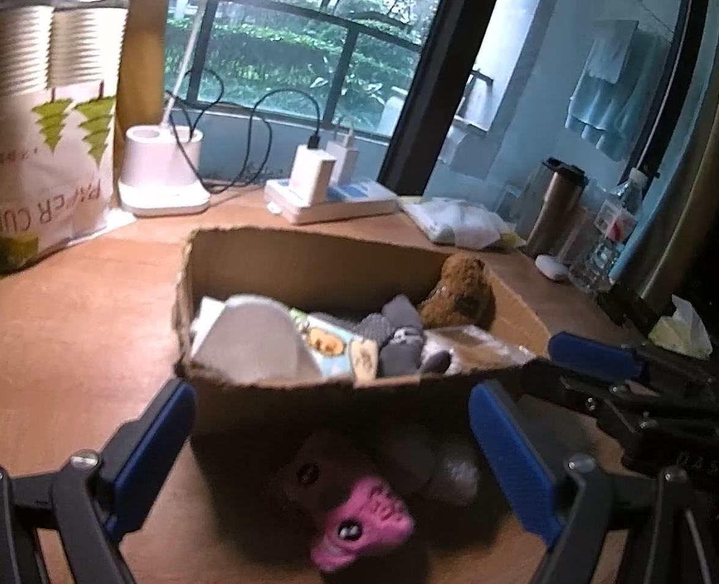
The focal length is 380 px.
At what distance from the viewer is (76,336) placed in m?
0.199

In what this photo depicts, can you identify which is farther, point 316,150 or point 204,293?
point 316,150

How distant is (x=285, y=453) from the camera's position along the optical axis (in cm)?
19.9

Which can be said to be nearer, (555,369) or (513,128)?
(555,369)

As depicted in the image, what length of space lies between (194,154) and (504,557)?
0.470m

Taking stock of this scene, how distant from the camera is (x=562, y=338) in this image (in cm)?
19.8

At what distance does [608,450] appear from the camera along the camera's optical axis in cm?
28.2

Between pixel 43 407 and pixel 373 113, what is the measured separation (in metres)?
0.665

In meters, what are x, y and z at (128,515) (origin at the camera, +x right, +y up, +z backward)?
(-0.050, -0.051, -0.060)

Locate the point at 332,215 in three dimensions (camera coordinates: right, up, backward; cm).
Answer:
(-3.3, 9.6, -45.9)

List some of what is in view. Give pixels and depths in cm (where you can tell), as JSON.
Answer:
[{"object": "brown plush bear", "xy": [460, 287], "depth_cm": 31.2}, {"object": "steel flask", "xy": [558, 208], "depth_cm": 55.0}, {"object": "water bottle", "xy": [606, 233]}, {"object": "lit desk lamp", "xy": [162, 178], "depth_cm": 35.5}, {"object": "cardboard box", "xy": [272, 257], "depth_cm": 26.7}, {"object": "grey fluffy ball", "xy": [454, 470], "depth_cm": 18.4}]

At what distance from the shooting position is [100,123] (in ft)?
0.747

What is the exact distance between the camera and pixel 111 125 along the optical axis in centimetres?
24.6

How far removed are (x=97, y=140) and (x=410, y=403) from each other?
0.311 metres

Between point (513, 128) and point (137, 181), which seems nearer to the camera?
point (137, 181)

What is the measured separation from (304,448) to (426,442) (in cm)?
6.9

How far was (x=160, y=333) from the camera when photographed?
0.766 feet

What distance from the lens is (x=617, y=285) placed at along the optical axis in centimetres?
58.5
